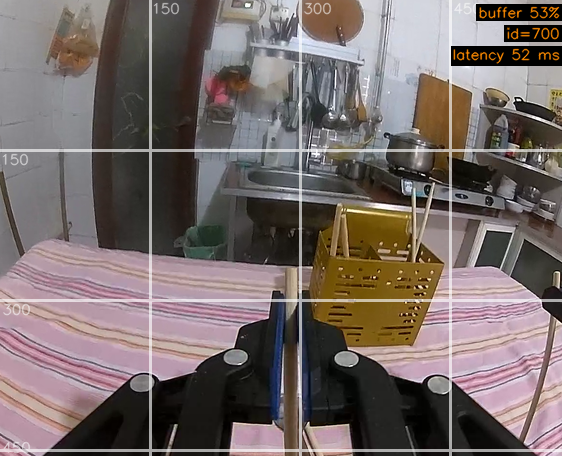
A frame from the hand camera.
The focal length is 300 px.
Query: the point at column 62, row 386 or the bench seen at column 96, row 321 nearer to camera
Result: the point at column 62, row 386
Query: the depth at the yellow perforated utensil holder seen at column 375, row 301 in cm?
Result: 33.9 centimetres
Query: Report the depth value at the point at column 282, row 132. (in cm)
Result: 149.0 centimetres
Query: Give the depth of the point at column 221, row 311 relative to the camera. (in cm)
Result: 39.6 centimetres
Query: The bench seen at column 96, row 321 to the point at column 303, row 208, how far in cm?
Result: 92.5 centimetres
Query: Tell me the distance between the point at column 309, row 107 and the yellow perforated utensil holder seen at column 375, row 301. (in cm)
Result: 124.0 centimetres
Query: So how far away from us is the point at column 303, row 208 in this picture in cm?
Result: 116.6 centimetres
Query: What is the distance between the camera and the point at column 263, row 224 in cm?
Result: 121.8 centimetres
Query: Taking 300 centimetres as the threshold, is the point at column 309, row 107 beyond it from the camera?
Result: no
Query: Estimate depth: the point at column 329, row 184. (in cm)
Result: 131.8 centimetres
